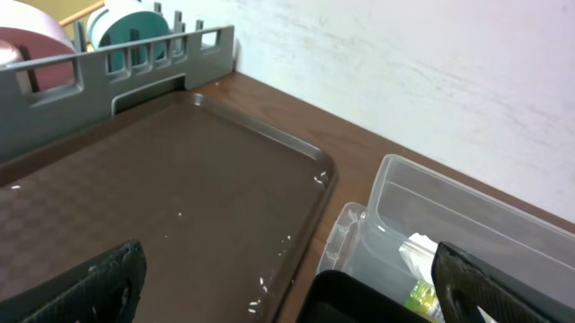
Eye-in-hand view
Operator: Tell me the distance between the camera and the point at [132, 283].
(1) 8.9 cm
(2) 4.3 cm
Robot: (1)
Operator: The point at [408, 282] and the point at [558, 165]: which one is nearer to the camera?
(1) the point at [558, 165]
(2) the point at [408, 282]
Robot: (2)
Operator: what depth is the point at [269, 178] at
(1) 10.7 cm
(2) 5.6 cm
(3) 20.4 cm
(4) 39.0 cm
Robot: (4)
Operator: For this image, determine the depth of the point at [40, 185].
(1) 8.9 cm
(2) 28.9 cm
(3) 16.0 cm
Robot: (2)
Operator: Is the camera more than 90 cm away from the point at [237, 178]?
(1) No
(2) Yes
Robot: (1)
